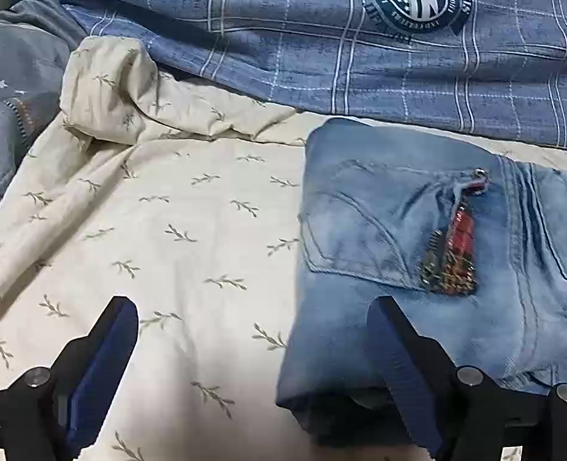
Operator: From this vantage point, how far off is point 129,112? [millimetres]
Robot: Approx. 326 millimetres.
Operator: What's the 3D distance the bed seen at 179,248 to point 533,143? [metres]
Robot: Approx. 0.440 metres.
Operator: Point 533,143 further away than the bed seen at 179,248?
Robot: Yes.
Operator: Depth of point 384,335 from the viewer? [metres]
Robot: Approx. 0.104 metres.
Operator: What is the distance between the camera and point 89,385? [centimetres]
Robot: Approx. 7.3 centimetres.
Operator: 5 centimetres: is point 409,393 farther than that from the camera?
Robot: Yes.
